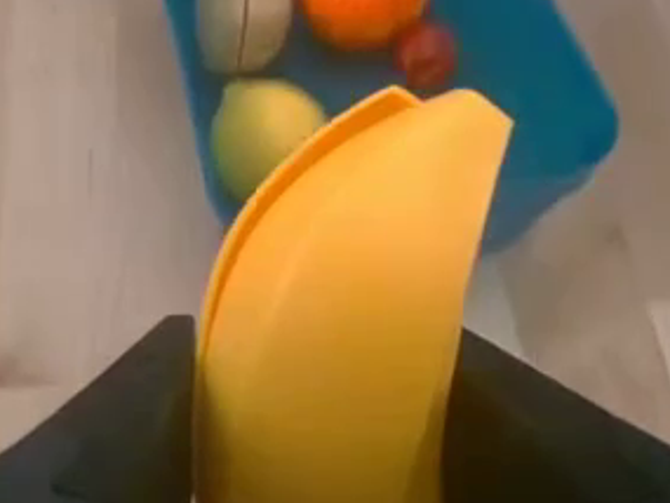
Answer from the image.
how far is pixel (457, 358) from pixel (384, 229) in real life
[centimeters]
=> 2.4 cm
how far is pixel (292, 349) from pixel (19, 471) in real life
[centimeters]
=> 3.0 cm
how far is pixel (229, 297) from pixel (659, 283) in real life
[centimeters]
=> 24.8 cm
I'm trying to figure out how much farther back pixel (149, 264) is than pixel (292, 349). Any idea, in centimeters?
=> 20.7 cm
